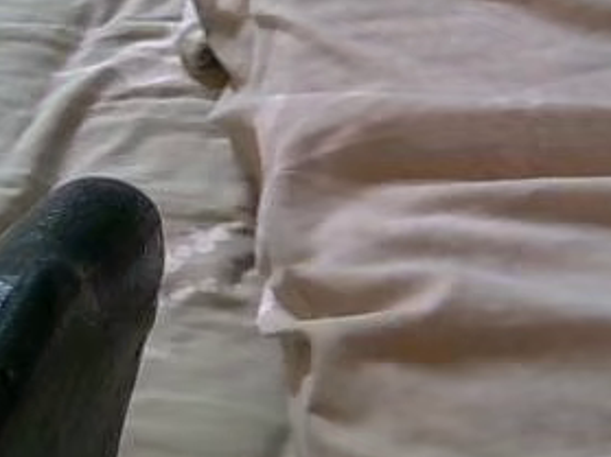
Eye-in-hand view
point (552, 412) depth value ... 0.279 meters
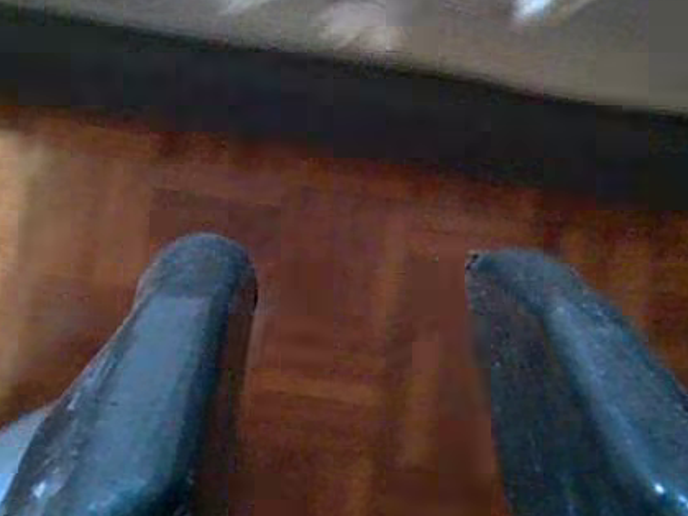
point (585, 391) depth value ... 0.066 meters
